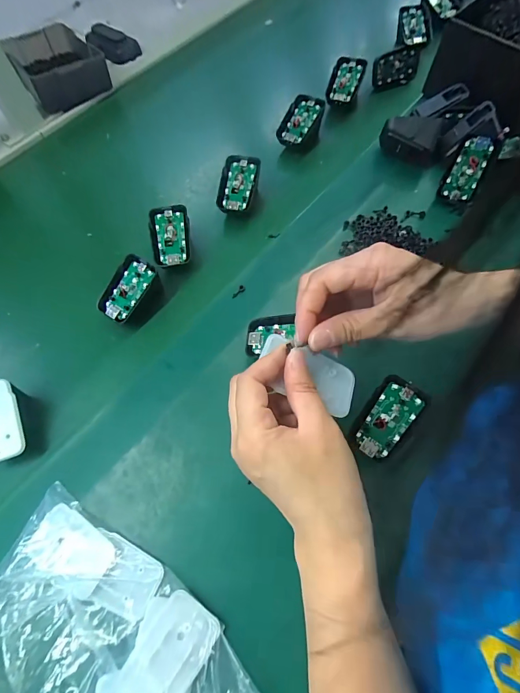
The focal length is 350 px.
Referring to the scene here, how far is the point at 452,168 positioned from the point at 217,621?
1.639 feet

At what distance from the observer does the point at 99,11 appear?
26.59 inches

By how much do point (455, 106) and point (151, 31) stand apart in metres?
0.59

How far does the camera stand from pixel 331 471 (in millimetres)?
190

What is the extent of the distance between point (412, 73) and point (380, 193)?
0.25 meters

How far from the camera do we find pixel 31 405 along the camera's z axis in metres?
0.35

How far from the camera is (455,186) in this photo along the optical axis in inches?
16.54

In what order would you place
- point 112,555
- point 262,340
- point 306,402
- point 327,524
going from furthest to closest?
point 262,340 → point 112,555 → point 306,402 → point 327,524

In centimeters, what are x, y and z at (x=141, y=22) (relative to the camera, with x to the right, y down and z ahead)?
(-22.8, -62.0, 68.9)

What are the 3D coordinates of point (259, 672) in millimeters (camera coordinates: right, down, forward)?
(0, 226, 239)

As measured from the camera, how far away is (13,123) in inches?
20.09

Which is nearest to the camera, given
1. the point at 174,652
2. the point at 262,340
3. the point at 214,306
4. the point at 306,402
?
the point at 306,402

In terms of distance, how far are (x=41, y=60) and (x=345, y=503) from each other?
30.65 inches

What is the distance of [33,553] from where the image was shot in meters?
0.27

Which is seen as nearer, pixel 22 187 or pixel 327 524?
pixel 327 524

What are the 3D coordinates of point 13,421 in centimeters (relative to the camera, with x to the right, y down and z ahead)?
(-21.8, 6.6, 30.5)

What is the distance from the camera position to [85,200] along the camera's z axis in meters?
0.60

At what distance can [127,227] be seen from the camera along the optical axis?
0.68 m

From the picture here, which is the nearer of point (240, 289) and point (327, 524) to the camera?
point (327, 524)

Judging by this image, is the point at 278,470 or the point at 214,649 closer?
the point at 278,470

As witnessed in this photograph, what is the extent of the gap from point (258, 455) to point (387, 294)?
12.6 centimetres

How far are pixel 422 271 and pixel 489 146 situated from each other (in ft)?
0.92

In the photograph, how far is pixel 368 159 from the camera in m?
0.48
